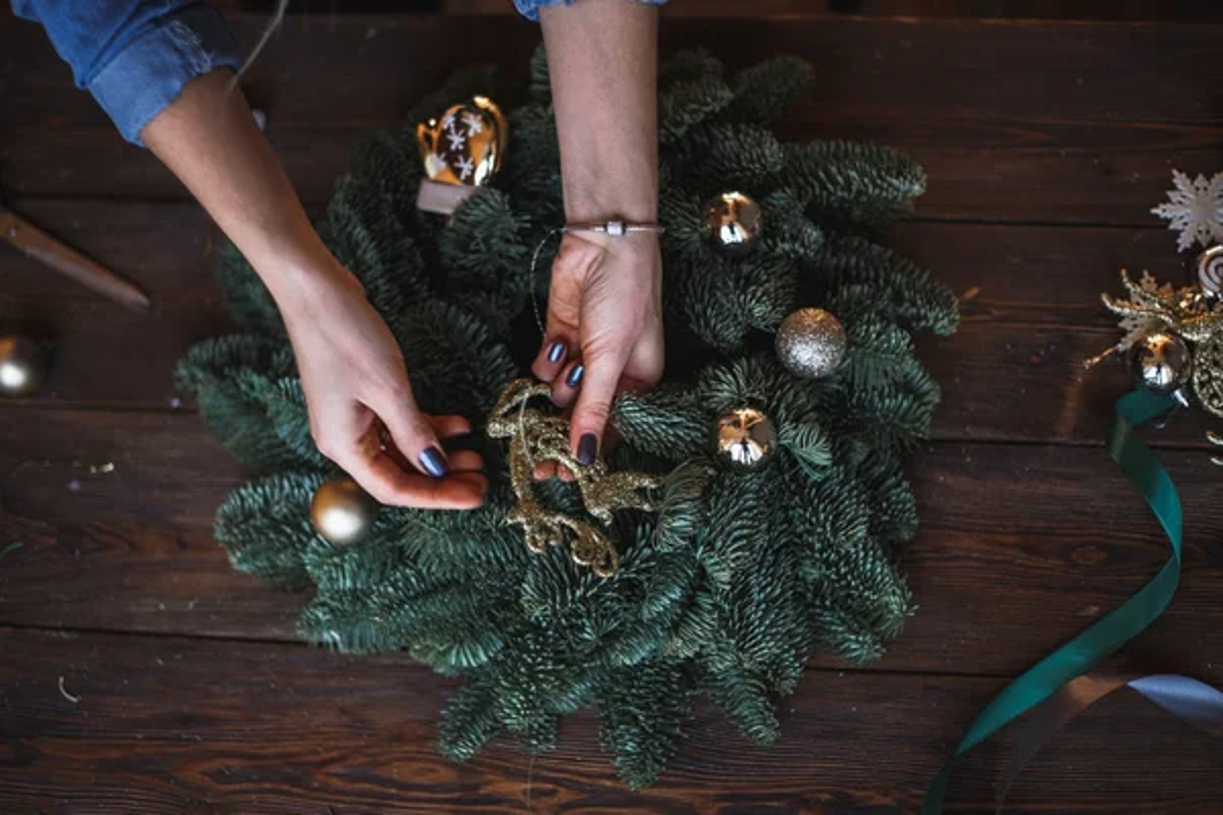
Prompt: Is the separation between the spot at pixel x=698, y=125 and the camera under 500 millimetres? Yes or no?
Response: no

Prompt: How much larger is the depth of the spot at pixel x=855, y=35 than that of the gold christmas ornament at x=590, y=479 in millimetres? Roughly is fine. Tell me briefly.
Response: Looks like 202 millimetres.

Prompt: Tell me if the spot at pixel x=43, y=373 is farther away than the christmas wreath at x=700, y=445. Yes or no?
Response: yes

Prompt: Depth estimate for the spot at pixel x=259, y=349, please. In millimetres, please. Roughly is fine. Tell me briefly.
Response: About 872 millimetres.

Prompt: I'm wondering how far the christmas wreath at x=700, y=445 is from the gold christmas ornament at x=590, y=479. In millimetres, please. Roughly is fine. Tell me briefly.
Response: 62 millimetres or so.

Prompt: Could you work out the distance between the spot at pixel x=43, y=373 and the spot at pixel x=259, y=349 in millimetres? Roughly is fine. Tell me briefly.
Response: Around 166 millimetres.

